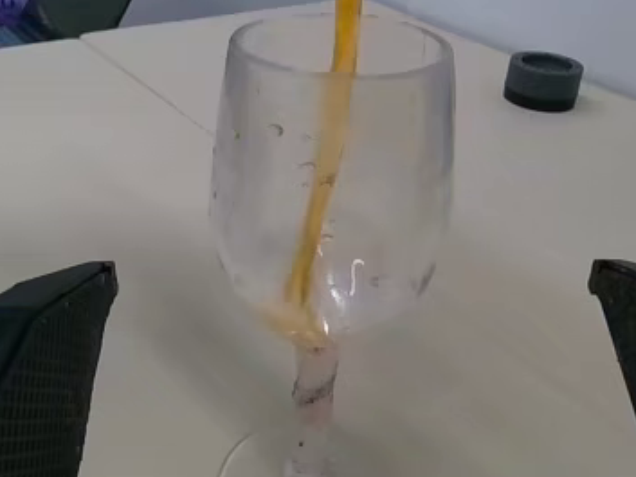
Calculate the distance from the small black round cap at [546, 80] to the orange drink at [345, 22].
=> 51.5cm.
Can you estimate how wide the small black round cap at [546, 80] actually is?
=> 6.4cm.
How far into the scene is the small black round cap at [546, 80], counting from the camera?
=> 63.8cm.
